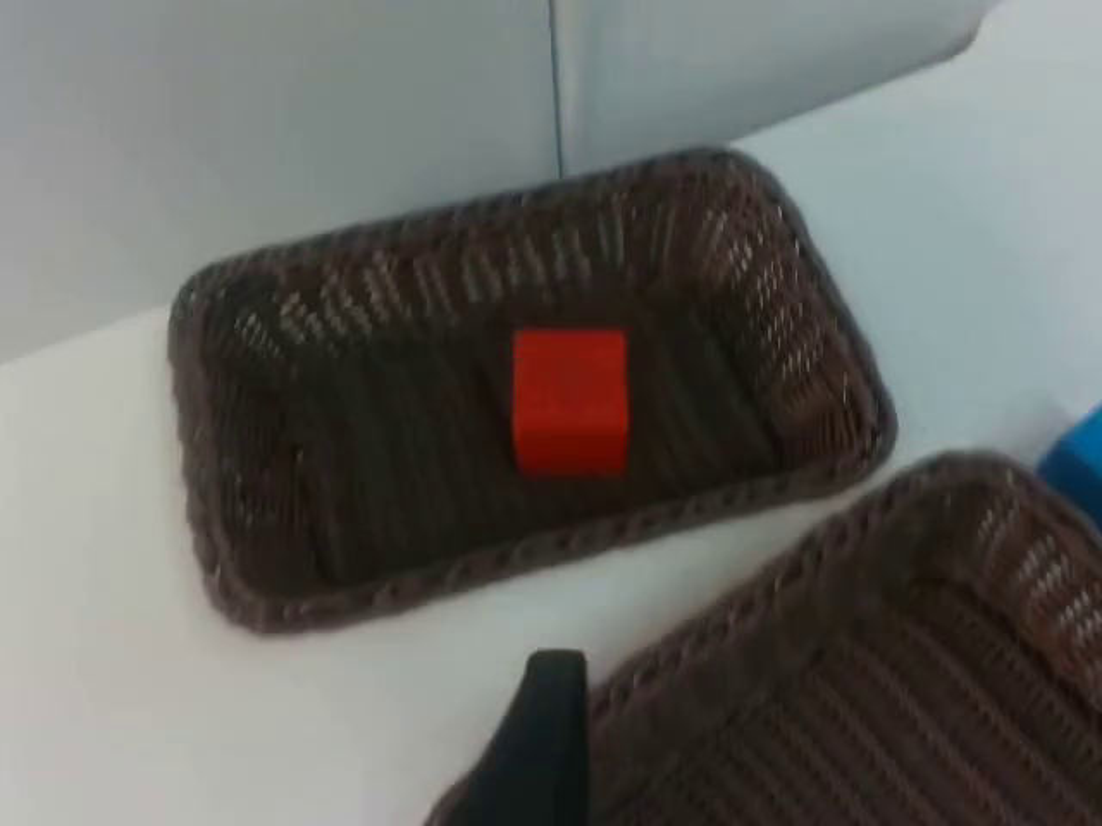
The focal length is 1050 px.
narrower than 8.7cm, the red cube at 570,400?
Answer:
Yep
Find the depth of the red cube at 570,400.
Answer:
Maybe 0.45m.
